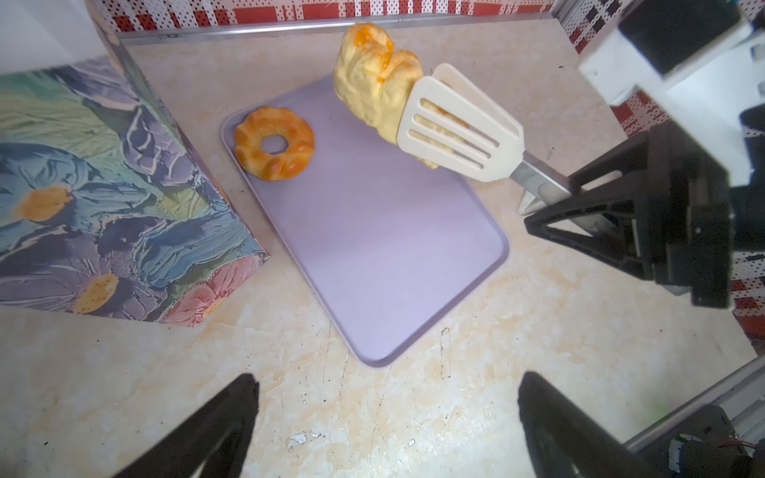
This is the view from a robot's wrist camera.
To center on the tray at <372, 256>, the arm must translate left.
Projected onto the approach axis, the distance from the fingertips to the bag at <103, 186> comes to 7.3 centimeters.
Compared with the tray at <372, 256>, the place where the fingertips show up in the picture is lower.
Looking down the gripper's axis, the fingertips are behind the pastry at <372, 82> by 15.0 centimeters.
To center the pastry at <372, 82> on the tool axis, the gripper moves 0.8 centimeters to the left and 9.3 centimeters up.
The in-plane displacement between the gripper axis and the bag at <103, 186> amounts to 14.3 centimeters to the left and 4.8 centimeters up.
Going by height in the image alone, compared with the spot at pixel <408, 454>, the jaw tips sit higher.
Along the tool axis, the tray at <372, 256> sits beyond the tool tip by 25.1 centimeters.
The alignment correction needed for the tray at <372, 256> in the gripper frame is 1.7 centimeters to the left and 9.8 centimeters down.
